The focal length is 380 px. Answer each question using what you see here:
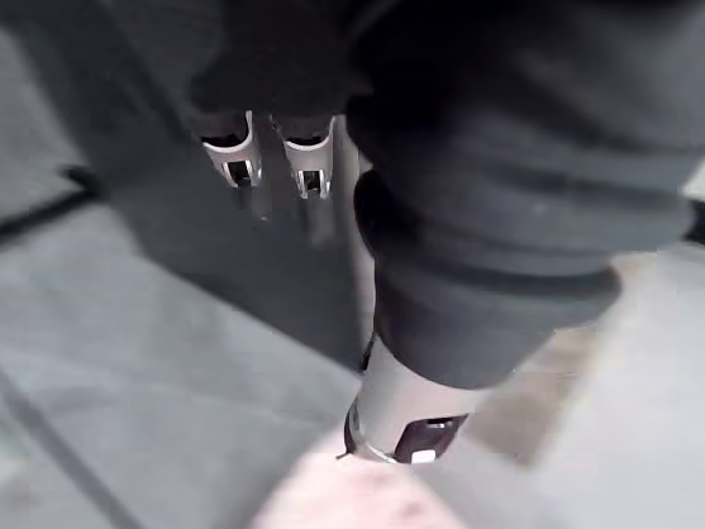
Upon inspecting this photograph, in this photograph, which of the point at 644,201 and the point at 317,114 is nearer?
the point at 644,201

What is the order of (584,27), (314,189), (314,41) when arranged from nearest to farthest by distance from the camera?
1. (584,27)
2. (314,41)
3. (314,189)

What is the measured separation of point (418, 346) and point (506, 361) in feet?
0.060

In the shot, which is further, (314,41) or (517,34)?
(314,41)

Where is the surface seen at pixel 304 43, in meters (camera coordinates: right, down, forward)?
(-0.008, -0.037, 0.066)

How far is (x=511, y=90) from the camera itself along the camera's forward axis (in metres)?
0.046

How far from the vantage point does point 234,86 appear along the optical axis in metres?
0.079

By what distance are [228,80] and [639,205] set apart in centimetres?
7.4

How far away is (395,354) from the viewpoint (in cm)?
8.9

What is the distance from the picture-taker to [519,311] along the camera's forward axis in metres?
0.061

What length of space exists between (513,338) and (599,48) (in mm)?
47

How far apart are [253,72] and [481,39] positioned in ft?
0.153

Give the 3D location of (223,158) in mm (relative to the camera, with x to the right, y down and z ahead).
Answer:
(-47, -38, 143)

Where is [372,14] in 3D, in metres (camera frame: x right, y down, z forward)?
(0.003, -0.033, 0.052)

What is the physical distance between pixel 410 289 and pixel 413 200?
17 mm

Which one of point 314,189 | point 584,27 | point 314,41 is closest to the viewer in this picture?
point 584,27

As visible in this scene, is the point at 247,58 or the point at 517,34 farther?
the point at 247,58

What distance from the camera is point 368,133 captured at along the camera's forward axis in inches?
2.52

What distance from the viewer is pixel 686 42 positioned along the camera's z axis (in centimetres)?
3.8

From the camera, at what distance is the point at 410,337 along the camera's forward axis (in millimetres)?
81

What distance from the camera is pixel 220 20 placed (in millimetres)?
68

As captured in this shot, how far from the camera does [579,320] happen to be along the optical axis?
6.1cm

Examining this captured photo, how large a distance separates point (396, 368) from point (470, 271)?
0.134ft
